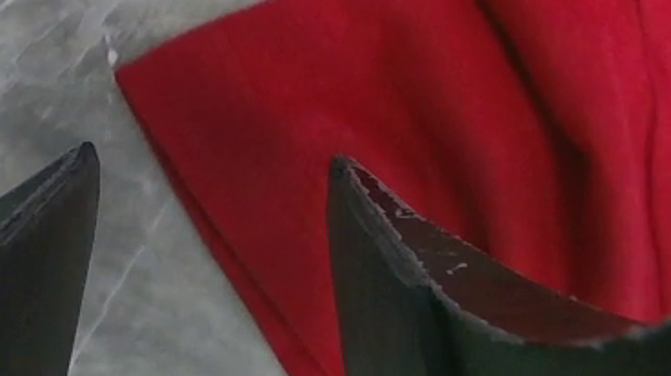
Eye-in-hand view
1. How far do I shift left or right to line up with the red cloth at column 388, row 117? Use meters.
For the red cloth at column 388, row 117: 0.040 meters right.
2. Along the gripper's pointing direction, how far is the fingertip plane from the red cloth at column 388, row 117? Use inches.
I'd say 0.7 inches.
